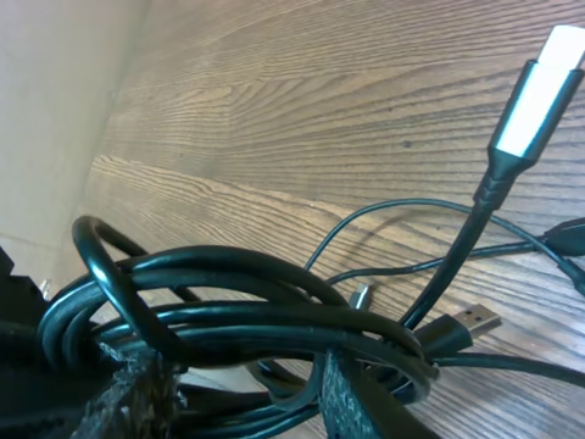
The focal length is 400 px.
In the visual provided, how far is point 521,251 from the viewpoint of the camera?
0.758 ft

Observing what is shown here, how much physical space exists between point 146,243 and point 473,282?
1.419 ft

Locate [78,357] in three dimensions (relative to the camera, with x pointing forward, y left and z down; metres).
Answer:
(0.102, 0.058, 0.038)

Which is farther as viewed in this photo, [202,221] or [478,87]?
[202,221]

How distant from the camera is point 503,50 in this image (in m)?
0.270

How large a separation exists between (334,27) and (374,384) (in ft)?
1.272

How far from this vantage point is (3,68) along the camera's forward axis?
0.697m

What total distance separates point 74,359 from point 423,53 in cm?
31.2

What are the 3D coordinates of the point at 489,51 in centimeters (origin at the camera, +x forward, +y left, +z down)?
(27.7, -13.1, -11.3)

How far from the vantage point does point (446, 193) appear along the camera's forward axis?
0.885ft

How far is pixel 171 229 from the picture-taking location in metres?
0.506

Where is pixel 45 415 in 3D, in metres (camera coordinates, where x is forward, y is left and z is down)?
(0.094, 0.063, 0.050)

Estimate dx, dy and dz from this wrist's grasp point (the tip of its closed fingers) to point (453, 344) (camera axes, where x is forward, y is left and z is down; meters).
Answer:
(0.058, -0.069, 0.012)

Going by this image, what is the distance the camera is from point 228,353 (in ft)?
0.295

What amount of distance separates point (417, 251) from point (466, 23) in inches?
6.64

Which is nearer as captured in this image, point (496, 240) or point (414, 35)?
point (496, 240)

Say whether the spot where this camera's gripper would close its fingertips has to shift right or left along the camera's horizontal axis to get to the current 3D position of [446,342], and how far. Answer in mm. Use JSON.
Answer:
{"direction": "right", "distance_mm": 66}

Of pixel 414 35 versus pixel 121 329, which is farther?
pixel 414 35

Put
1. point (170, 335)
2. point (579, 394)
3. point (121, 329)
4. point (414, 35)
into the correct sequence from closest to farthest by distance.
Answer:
point (170, 335) → point (121, 329) → point (579, 394) → point (414, 35)

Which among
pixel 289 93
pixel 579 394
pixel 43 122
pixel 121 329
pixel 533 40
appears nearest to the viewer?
pixel 121 329

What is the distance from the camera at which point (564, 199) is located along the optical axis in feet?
0.738

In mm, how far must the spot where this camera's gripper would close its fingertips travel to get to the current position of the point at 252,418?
47

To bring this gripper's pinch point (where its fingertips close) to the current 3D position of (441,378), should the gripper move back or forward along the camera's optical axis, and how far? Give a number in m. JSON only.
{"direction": "forward", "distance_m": 0.145}

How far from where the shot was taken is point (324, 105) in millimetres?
371

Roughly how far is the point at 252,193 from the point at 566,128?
261mm

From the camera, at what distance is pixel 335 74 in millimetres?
373
